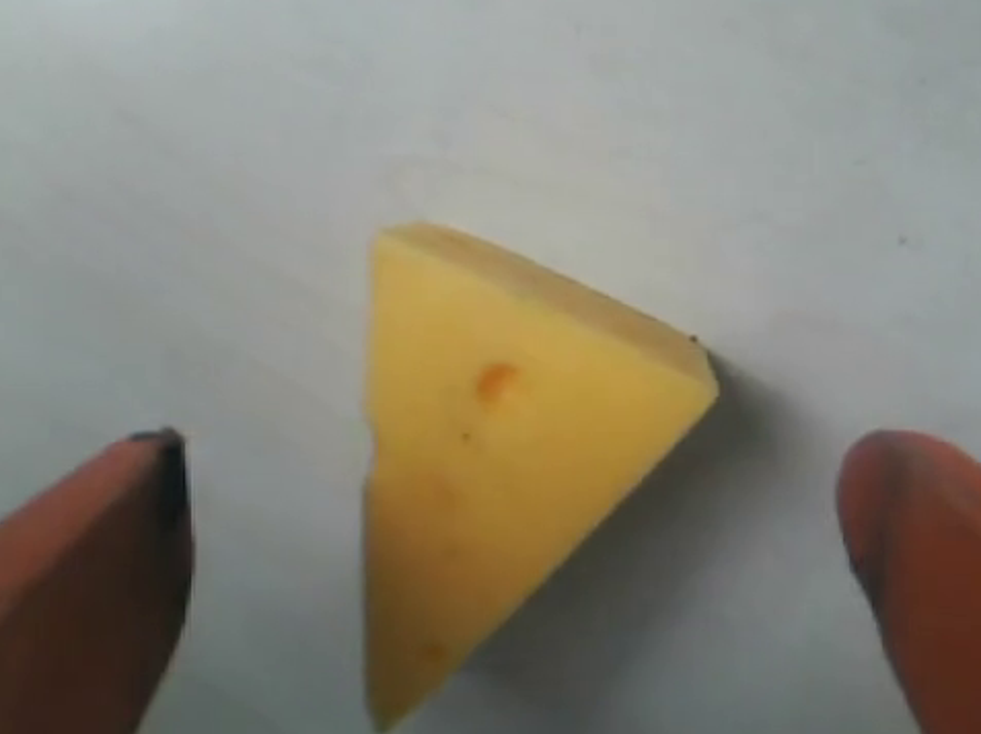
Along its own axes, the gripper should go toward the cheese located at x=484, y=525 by 0.7 centimetres left and 1.4 centimetres down.
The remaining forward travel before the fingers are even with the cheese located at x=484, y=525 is 1.5 centimetres.
